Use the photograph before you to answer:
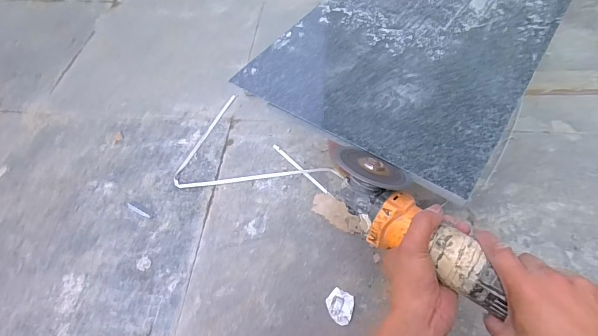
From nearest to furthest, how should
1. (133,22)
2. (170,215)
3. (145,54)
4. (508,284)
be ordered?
(508,284) < (170,215) < (145,54) < (133,22)

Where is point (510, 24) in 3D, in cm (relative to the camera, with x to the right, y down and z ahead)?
(37.5, -25.6, 62.0)

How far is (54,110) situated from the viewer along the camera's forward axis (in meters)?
1.07

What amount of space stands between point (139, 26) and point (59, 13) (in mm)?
378

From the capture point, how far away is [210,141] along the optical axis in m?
0.96

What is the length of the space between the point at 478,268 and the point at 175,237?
0.64 meters

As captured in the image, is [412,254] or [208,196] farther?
[208,196]

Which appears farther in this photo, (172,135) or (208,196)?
(172,135)

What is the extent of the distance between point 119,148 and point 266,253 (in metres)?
0.52

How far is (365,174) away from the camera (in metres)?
0.43

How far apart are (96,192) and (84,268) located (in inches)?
7.85

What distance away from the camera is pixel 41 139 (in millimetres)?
996

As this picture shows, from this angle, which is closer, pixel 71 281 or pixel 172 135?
pixel 71 281

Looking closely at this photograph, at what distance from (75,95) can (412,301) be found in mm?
1175

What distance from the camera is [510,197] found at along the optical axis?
32.26 inches

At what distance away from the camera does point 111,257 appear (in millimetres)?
786

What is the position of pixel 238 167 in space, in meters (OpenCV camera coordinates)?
(-0.158, -0.002, 0.904)

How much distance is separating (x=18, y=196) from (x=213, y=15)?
88.1cm

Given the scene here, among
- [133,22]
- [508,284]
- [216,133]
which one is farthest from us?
[133,22]

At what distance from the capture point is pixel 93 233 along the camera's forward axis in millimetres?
828

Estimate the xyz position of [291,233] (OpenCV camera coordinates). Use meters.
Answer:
(-0.016, 0.147, 0.787)

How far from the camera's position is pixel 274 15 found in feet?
4.30

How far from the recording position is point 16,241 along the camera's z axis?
2.685ft
